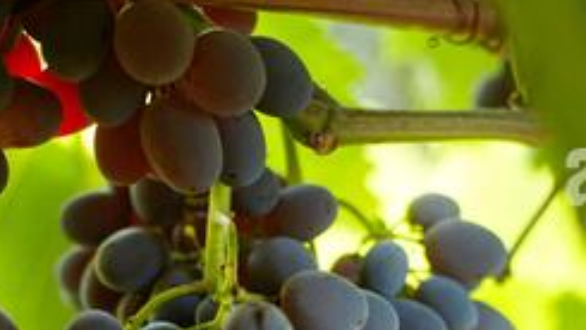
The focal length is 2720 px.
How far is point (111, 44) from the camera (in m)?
0.66
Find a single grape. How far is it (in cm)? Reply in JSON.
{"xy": [182, 144], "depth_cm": 66.3}
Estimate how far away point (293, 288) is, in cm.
66.8
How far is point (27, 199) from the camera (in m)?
0.83
